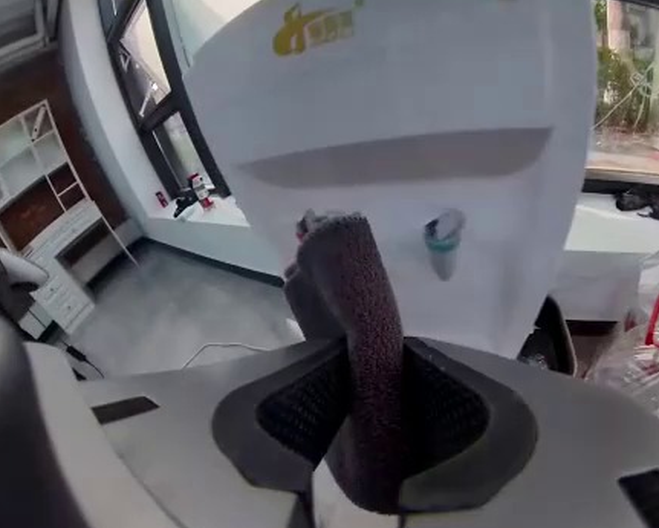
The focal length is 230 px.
A string stretched from the recessed tap near column 447, row 233 to the cloth near column 358, row 299 would measure 0.082 meters.
A string stretched from the spot at column 482, row 25 to the spot at column 292, row 199 would measure 0.206 meters.
A string stretched from the spot at column 347, row 360 to the spot at column 431, row 162 would measure 0.130 meters.
A string stretched from the spot at column 563, row 45 to the spot at column 236, row 332 would measure 1.266 meters.
